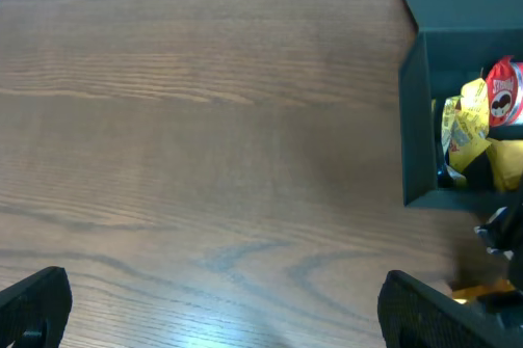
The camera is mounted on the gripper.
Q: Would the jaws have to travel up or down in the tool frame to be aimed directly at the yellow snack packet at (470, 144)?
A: Down.
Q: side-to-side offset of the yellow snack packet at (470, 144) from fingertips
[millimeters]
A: 268 millimeters to the right.
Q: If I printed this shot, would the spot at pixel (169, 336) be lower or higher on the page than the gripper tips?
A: Lower.
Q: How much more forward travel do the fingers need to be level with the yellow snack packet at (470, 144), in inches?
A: 10.4 inches.
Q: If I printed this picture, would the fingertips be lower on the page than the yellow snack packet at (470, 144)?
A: Yes.
